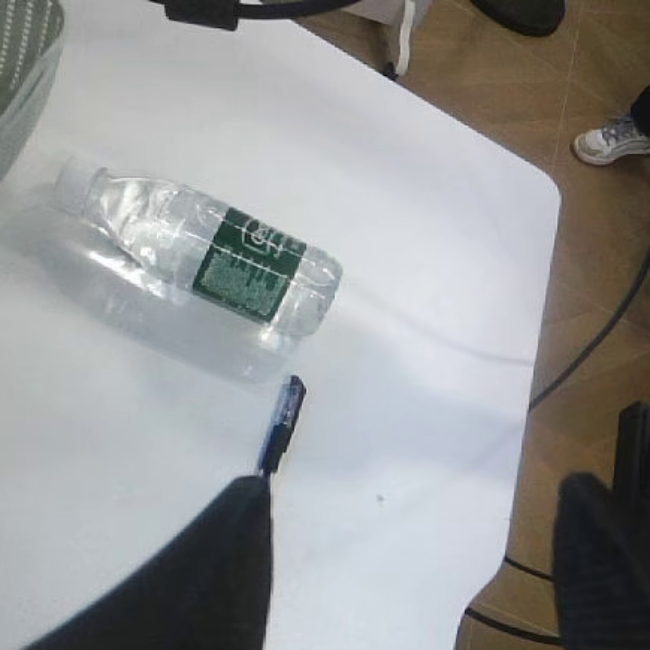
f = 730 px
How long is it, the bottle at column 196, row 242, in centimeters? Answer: Approximately 17.4 cm.
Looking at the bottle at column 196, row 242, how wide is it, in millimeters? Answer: 60 mm, roughly.
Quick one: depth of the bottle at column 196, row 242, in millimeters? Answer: About 451 mm.
